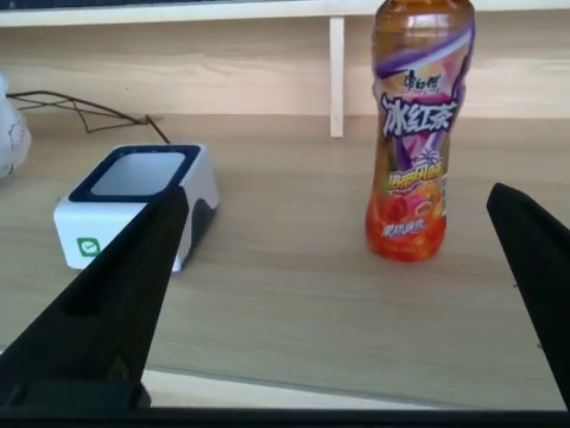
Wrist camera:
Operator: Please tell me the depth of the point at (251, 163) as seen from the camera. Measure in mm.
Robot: ~485 millimetres
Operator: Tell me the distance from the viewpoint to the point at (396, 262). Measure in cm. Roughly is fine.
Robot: ~30 centimetres
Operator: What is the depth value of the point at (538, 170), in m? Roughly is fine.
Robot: ~0.40 metres
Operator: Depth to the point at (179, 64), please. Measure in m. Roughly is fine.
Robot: ~0.65 metres
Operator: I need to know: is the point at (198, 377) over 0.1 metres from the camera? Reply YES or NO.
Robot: YES
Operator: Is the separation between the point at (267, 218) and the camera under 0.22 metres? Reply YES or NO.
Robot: NO
